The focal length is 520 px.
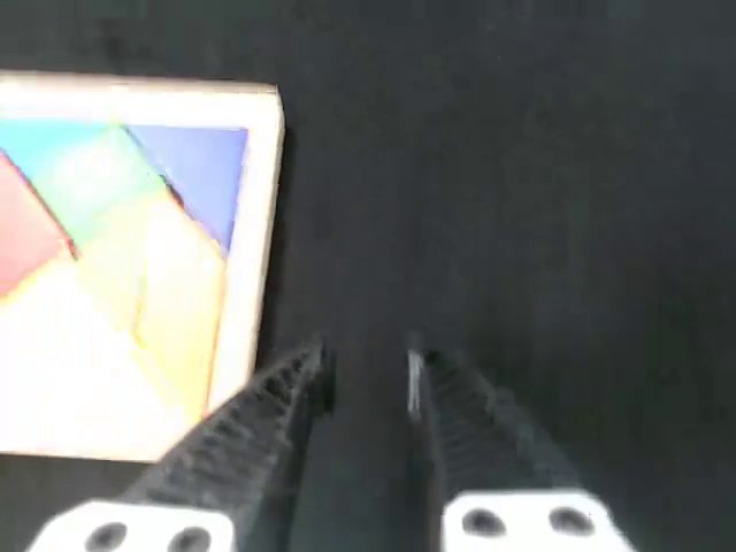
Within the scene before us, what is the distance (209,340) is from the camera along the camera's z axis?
159 mm

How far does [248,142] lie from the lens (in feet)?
0.60

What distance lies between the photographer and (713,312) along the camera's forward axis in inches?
6.66

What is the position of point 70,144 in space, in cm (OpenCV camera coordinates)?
(-10.1, -4.3, 18.2)

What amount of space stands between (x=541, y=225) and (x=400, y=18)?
0.10 meters

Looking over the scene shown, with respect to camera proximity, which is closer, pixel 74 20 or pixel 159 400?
pixel 159 400

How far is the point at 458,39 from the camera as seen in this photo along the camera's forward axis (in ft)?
0.66

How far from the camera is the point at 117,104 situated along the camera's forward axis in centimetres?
18.3

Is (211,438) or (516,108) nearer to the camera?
(211,438)

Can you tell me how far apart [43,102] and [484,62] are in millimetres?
160

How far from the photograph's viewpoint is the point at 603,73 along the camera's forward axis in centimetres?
19.8

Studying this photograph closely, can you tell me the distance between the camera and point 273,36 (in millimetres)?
201

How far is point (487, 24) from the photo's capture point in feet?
0.67

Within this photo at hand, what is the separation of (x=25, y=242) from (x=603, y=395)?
0.19 m

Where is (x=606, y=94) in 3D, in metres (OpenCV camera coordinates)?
(0.091, -0.065, 0.195)

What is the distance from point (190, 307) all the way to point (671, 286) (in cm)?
15.5

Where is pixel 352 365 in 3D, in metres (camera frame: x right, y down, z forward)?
(-0.003, 0.030, 0.161)

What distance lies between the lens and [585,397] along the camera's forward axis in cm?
16.0

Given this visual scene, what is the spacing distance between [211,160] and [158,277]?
0.04 meters

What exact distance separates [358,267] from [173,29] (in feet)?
0.39

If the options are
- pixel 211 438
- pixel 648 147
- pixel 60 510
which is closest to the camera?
pixel 211 438

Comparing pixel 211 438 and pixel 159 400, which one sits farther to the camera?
pixel 159 400

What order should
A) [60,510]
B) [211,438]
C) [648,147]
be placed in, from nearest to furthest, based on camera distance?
1. [211,438]
2. [60,510]
3. [648,147]
